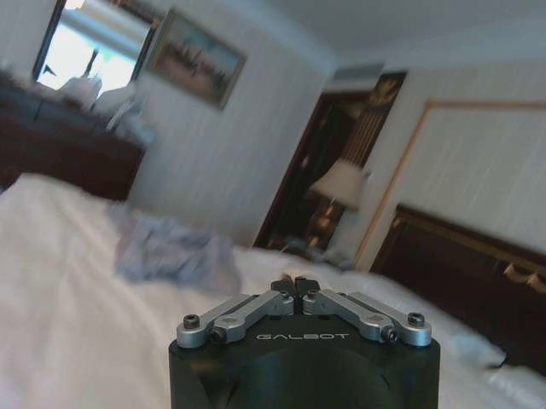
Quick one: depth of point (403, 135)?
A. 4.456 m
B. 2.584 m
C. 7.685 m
B

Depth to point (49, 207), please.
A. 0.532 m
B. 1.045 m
B

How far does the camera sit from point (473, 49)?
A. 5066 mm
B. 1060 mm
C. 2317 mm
C

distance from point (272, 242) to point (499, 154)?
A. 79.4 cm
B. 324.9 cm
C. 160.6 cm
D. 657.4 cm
C

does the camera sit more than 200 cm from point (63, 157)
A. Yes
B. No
A

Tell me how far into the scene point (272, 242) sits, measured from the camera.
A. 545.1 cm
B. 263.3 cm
B

